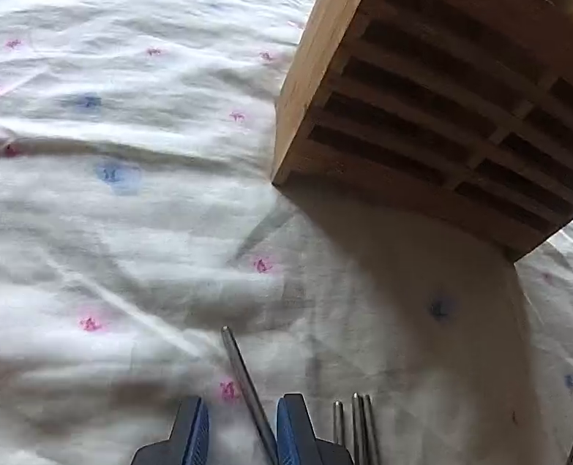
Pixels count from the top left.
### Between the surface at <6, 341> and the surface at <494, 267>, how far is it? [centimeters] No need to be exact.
21

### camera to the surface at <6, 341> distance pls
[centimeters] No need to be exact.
11

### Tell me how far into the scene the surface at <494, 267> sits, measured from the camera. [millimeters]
207

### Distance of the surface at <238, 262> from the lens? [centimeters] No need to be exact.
15

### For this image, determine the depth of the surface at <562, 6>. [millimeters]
124

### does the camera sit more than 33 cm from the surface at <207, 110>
No

